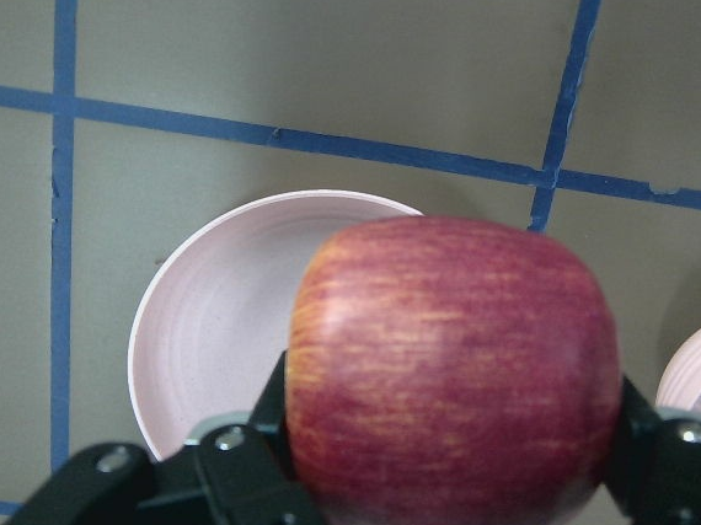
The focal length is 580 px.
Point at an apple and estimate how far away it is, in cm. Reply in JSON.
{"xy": [453, 395], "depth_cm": 11.7}
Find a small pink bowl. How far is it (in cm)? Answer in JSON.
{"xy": [212, 319], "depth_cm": 29.8}
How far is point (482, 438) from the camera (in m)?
0.114
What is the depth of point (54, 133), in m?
0.276
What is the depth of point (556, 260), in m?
0.133
